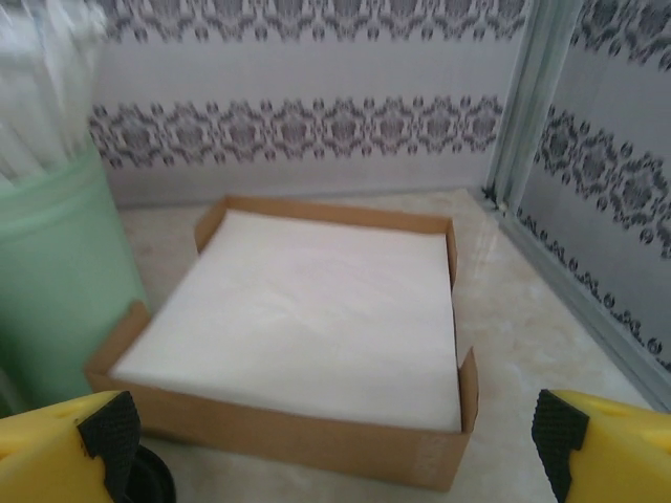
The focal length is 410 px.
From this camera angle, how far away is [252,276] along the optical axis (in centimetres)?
31.7

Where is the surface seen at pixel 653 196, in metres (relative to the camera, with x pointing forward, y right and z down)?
(0.354, 0.276, -0.052)

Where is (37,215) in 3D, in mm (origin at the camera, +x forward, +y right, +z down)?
(194, -142, -19)

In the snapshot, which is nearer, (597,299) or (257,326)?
(257,326)

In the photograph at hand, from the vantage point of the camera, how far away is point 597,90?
1.332ft

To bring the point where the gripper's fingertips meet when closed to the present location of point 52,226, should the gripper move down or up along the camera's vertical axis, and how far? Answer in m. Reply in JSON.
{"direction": "up", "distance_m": 0.050}

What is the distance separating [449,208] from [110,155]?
39.9cm

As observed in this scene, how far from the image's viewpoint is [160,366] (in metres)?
0.25

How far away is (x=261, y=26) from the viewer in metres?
0.42

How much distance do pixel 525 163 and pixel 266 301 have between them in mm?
400

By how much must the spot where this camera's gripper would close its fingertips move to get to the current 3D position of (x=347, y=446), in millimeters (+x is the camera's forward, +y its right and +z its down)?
(123, 6, 65)

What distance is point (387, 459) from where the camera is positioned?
21.7cm

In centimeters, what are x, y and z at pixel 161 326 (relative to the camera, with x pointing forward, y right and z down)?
(27.3, -11.6, 4.7)

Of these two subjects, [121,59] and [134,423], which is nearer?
[134,423]

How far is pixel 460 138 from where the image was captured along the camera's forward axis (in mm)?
527

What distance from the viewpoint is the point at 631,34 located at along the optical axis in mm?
364

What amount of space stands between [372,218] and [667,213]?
24.7cm

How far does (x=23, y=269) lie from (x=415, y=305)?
229 mm

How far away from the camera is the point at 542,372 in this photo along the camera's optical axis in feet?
0.96

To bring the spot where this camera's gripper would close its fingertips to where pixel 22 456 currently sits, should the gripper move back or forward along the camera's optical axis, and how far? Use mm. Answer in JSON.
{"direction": "back", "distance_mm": 30}

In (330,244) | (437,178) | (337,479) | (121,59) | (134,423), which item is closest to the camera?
(134,423)

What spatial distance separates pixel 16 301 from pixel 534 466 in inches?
11.66

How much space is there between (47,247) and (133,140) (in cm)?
30.7

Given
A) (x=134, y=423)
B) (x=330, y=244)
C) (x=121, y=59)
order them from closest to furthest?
(x=134, y=423), (x=330, y=244), (x=121, y=59)

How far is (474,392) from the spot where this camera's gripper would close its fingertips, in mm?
144

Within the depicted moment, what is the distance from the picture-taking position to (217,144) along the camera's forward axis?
485mm

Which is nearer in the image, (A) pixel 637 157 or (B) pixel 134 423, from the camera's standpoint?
(B) pixel 134 423
